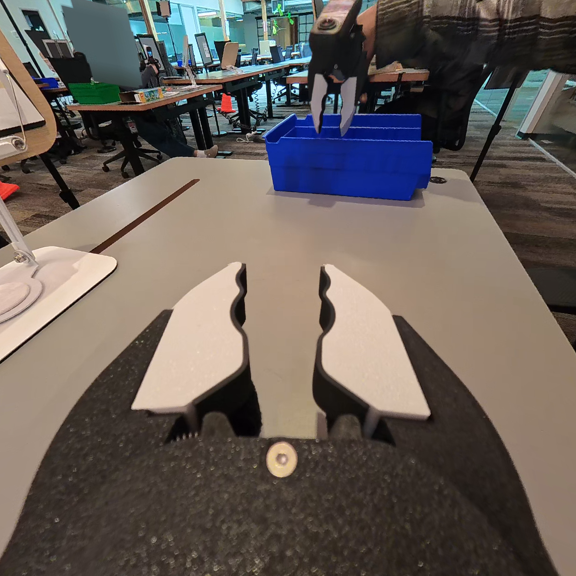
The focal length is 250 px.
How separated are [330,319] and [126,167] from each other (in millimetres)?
3769

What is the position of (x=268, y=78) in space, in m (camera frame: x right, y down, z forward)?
(-0.317, -3.191, 3.821)

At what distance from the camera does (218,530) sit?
0.041 metres

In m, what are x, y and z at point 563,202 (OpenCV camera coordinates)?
(2.075, -0.653, 1.951)

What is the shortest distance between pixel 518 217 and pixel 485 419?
2388mm

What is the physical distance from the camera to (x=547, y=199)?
198.5cm

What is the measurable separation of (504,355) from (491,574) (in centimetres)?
25.9

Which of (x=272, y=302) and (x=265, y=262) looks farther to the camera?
(x=265, y=262)

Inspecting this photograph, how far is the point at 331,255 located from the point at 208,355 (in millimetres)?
300

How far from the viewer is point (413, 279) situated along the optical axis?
0.316 meters

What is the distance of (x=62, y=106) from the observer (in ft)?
11.856

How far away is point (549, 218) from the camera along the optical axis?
178.6cm

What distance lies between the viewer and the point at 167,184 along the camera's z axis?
580 millimetres

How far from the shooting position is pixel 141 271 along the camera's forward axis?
0.346 m

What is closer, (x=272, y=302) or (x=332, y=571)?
(x=332, y=571)

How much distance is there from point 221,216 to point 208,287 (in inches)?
15.15

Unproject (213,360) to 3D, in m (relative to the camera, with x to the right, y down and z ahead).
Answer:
(-0.022, 0.021, 0.073)

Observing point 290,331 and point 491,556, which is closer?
point 491,556

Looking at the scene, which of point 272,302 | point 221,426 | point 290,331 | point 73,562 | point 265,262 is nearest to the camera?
point 73,562

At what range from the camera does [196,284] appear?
0.323 metres

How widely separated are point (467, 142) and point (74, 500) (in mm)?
4202

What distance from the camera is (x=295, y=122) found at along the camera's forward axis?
0.600m

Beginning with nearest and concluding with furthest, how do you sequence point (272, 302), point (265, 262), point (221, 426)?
point (221, 426), point (272, 302), point (265, 262)
